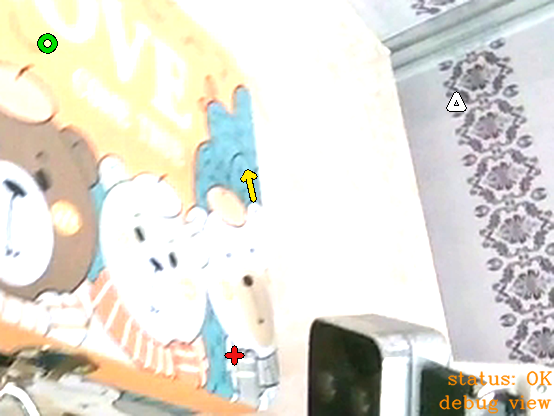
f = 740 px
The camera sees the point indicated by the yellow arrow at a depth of 252 millimetres.
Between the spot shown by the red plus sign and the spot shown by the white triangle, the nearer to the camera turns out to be the spot shown by the red plus sign.
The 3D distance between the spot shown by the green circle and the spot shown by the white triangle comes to 735 millimetres.
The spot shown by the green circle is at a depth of 174 millimetres.
